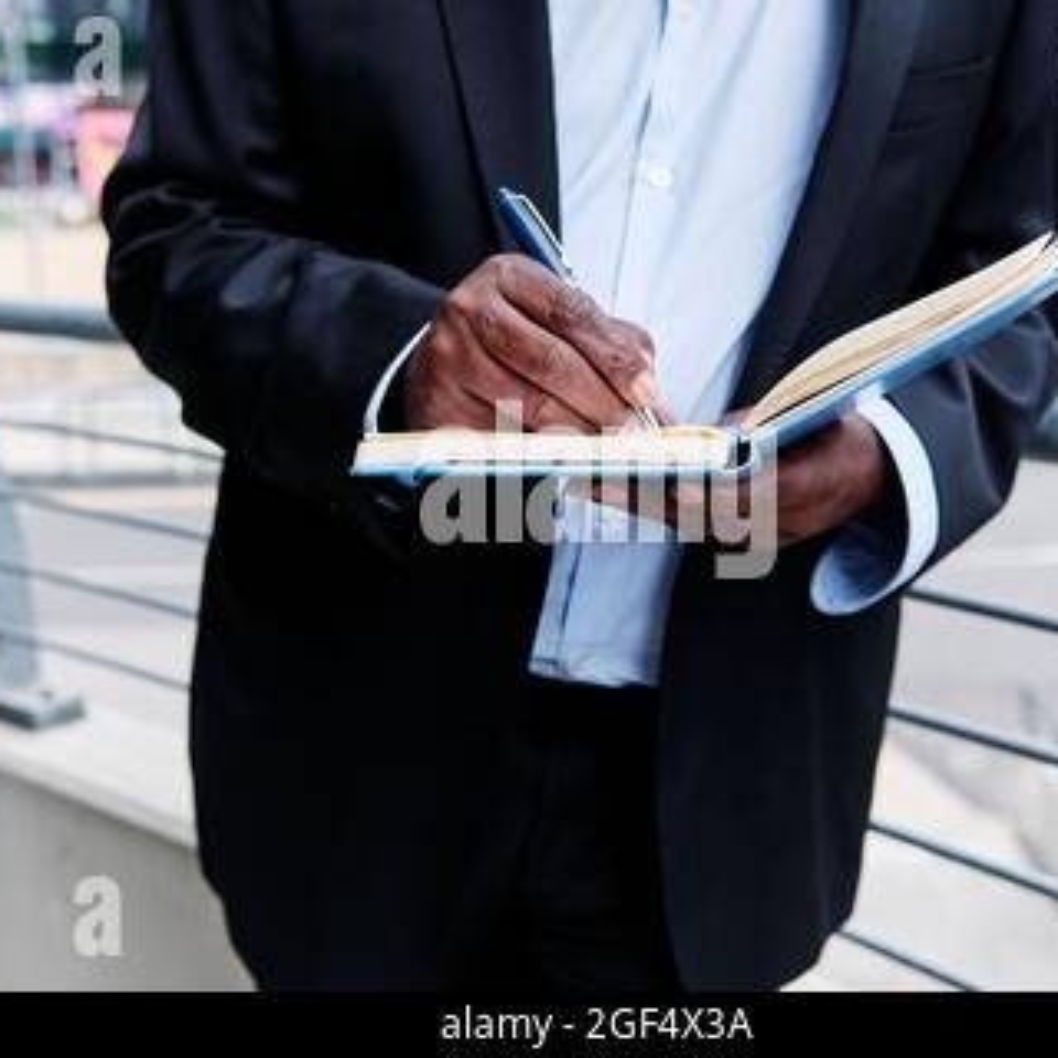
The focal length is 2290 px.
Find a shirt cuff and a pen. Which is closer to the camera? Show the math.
Shirt cuff: at (881, 547), depth ≈ 96.6 cm
Pen: at (547, 256), depth ≈ 85.1 cm
Depths: 85.1 < 96.6
Answer: pen
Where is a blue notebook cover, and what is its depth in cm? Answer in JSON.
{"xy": [795, 418], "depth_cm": 82.7}
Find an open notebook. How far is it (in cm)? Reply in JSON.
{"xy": [775, 414], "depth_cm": 84.2}
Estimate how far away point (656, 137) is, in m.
0.949
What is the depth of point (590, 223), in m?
0.963
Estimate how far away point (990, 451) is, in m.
0.994
